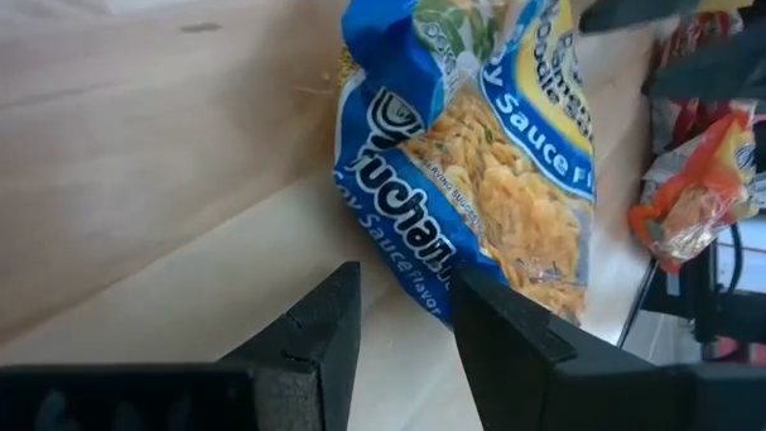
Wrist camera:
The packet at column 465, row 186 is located 3 cm from the end effector's fingertips.
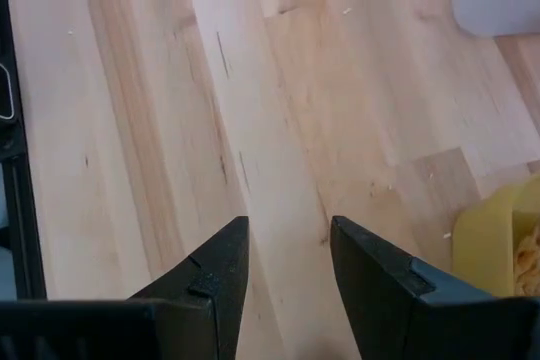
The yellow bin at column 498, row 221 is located 9 cm from the end effector's fingertips.
